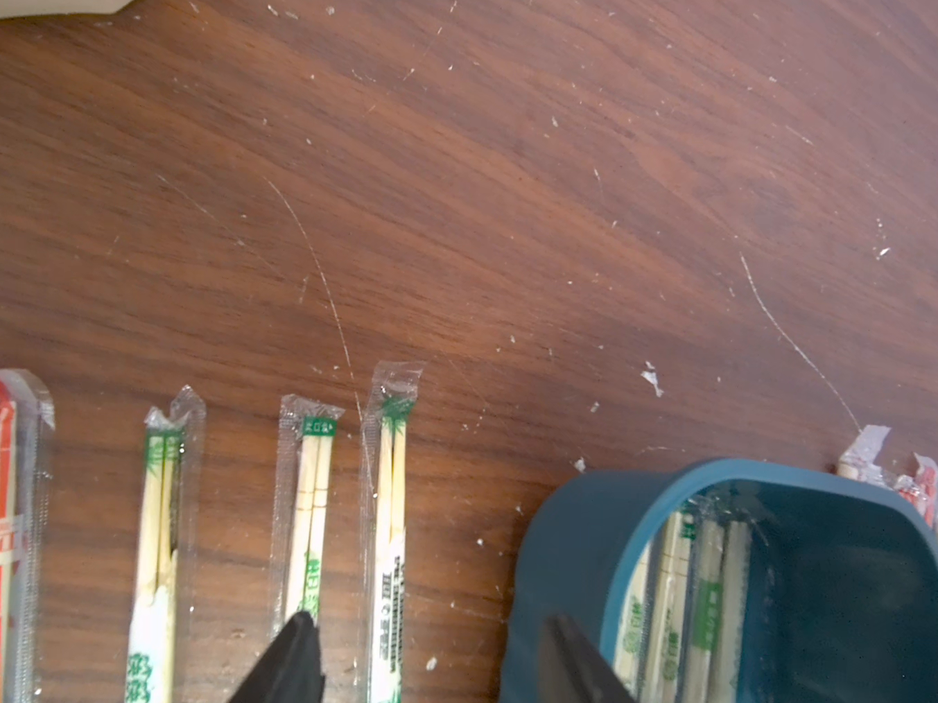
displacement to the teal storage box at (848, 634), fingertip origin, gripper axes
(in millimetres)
185 millimetres to the right, 106 millimetres down and 67 millimetres forward, relative to the hand.
